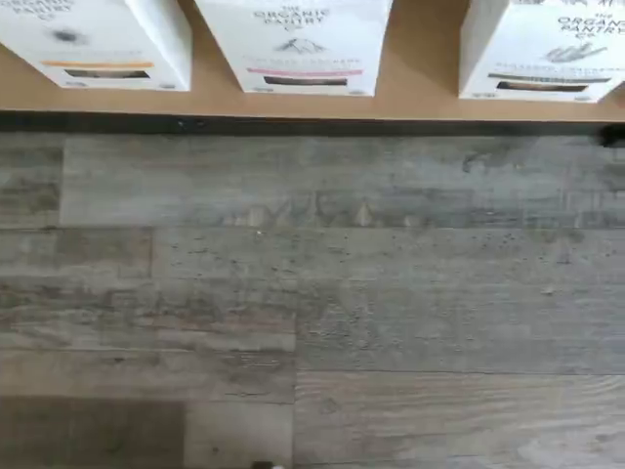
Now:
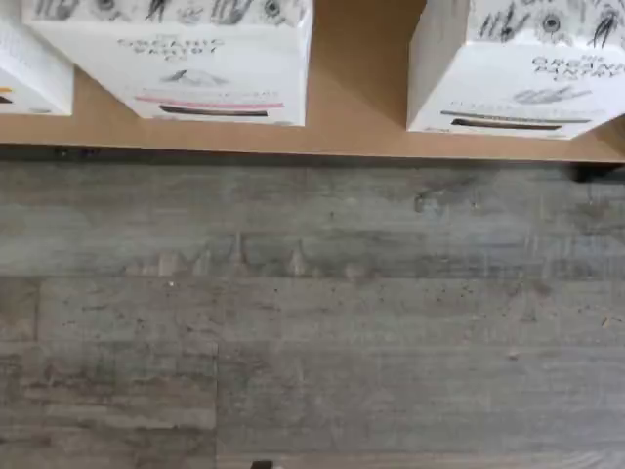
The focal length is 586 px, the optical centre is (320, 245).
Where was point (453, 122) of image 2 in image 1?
[498, 86]
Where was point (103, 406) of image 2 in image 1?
[204, 332]
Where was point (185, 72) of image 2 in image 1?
[294, 41]
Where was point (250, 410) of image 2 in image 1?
[325, 337]
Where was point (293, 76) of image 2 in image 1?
[374, 43]
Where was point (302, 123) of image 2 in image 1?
[372, 93]
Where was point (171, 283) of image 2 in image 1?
[259, 232]
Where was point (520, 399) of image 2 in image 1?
[556, 330]
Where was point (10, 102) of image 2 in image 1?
[148, 77]
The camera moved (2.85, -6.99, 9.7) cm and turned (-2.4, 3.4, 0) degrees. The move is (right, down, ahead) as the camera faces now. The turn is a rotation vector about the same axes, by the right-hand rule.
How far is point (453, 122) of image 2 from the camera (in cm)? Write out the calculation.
In image 1: (498, 86)
Lens distortion: small
With the camera's turn undone = (498, 86) rotated by (2.4, -3.4, 0) degrees = (463, 62)
Shift in y = 62 − 122 = -60 px
Pixels from centre = 62 − 245 = -183 px
Depth = (focal length × move down − pixels from centre × move ahead) / shift = (586 × (-6.99) − (-183) × 9.7) / (-60) = (-4096.14 − (-1775.1)) / (-60) = -2321.04 / (-60) = 38.7 cm
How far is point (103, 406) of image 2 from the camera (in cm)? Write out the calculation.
In image 1: (204, 332)
Lens distortion: small
With the camera's turn undone = (204, 332) rotated by (2.4, -3.4, 0) degrees = (168, 308)
Shift in y = 308 − 406 = -98 px
Pixels from centre = 308 − 245 = 63 px
Depth = (focal length × move down − pixels from centre × move ahead) / shift = (586 × (-6.99) − 63 × 9.7) / (-98) = (-4096.14 − 611.1) / (-98) = -4707.24 / (-98) = 48.0 cm
